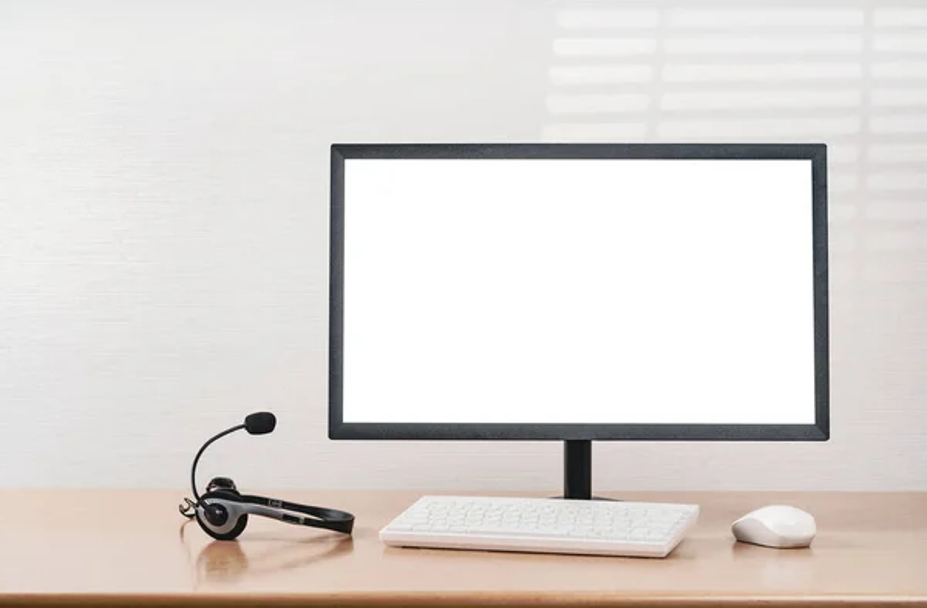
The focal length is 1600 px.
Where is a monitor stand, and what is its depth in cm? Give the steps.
Pixel: (578, 471)
Edge pixels: (577, 440), (580, 499)
Span in the image = √((580 − 577)² + (499 − 440)²) = 59 px
Real span ≈ 6.2 cm
Distance = focal length × real span / span in the image = 1600 × 6.2 / 59 = 168.1 cm
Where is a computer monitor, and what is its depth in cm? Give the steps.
Pixel: (580, 292)
Edge pixels: (334, 297), (825, 292)
Span in the image = √((825 − 334)² + (297 − 292)²) = 491 px
Real span ≈ 50.9 cm
Distance = focal length × real span / span in the image = 1600 × 50.9 / 491 = 165.9 cm
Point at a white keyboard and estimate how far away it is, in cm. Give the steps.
Pixel: (541, 526)
Edge pixels: (387, 526), (689, 526)
Span in the image = 689 − 387 = 302 px
Real span ≈ 29.0 cm
Distance = focal length × real span / span in the image = 1600 × 29.0 / 302 = 153.6 cm
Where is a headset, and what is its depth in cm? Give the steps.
Pixel: (238, 505)
Edge pixels: (190, 483), (353, 522)
Span in the image = √((353 − 190)² + (522 − 483)²) = 168 px
Real span ≈ 16.4 cm
Distance = focal length × real span / span in the image = 1600 × 16.4 / 168 = 156.2 cm
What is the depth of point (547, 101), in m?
1.975
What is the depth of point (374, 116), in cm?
198.0
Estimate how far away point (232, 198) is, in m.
1.980
